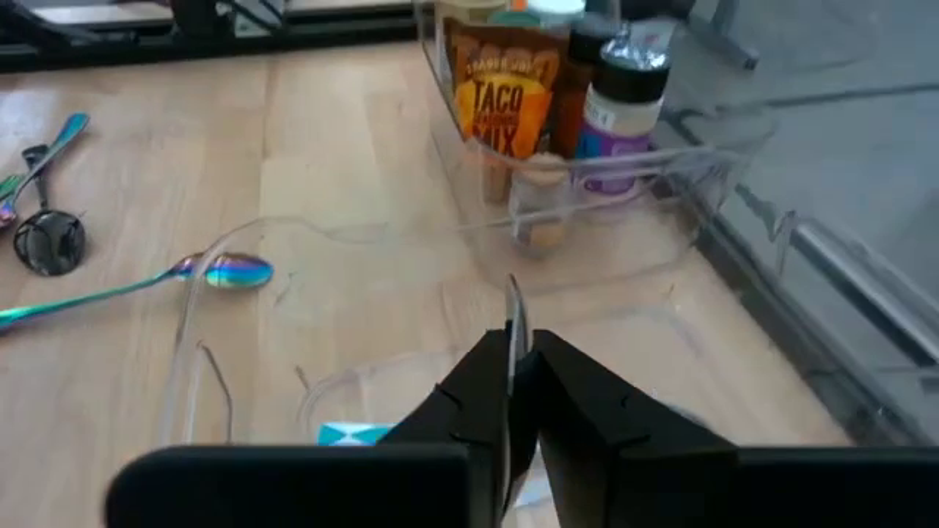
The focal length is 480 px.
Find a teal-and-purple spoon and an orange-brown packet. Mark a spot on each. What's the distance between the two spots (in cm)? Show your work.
Teal-and-purple spoon: pixel (239, 270), depth ≈ 29.6 cm
Orange-brown packet: pixel (503, 57), depth ≈ 29.1 cm
Gap across the image ≈ 21.0 cm
Depth gap = 29.6 − 29.1 = 0.5 cm
Total distance = √(gap across the image² + depth gap²) = √(21.0² + 0.5²) = 21.0 cm
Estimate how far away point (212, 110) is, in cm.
43.7
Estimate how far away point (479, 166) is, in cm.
36.4
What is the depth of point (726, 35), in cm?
259.4
